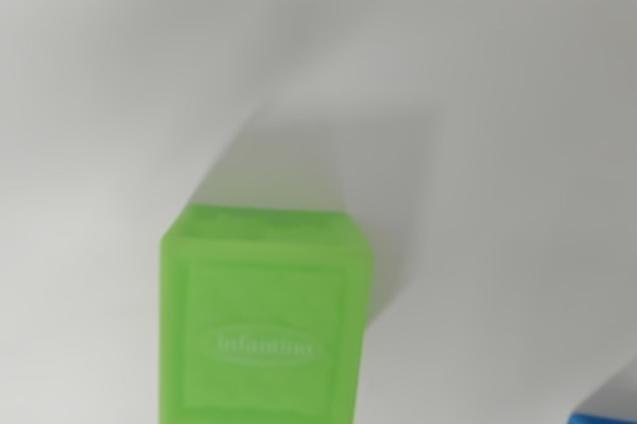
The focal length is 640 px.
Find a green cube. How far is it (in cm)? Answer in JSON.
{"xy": [264, 288], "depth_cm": 16.5}
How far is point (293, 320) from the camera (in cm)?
16.7
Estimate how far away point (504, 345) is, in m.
0.221
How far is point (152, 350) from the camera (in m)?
0.223
